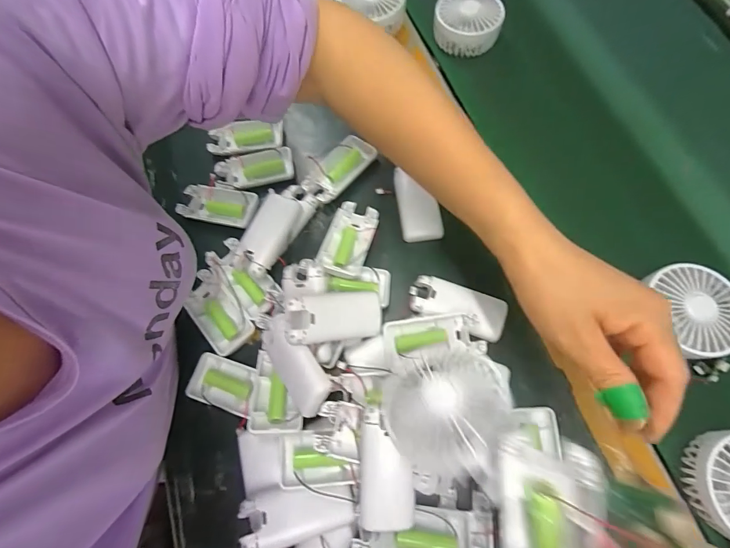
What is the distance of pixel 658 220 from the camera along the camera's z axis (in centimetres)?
42.6

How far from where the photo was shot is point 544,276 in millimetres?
225

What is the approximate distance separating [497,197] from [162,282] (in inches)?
9.79

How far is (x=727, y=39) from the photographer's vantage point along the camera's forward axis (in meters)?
0.471

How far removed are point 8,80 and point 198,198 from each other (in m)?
0.289

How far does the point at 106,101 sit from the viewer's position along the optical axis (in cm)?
19.8

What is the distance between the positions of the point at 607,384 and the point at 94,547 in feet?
1.048

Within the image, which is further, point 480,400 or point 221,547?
point 221,547

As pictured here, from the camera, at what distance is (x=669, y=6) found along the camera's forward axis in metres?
0.505

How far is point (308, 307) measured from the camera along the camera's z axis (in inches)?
12.40

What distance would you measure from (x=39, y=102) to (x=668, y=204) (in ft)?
1.831

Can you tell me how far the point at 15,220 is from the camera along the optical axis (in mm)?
173

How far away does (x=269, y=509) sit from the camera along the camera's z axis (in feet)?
0.992

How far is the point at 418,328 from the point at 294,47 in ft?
0.814

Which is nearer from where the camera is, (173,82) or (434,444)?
(173,82)

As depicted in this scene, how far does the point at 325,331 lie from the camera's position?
0.325 metres

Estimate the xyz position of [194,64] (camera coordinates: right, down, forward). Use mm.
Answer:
(-94, -115, 200)

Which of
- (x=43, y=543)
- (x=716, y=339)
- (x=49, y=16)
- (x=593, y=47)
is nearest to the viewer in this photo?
(x=49, y=16)

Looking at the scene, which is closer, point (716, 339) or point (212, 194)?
point (716, 339)

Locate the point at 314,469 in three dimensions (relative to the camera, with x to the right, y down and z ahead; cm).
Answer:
(-4.5, 17.3, 32.1)

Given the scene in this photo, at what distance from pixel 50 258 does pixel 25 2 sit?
115 mm

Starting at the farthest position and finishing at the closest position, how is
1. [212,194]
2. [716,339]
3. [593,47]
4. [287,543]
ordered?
[593,47]
[212,194]
[716,339]
[287,543]

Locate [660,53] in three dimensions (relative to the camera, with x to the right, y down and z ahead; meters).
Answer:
(0.412, -0.307, 0.505)
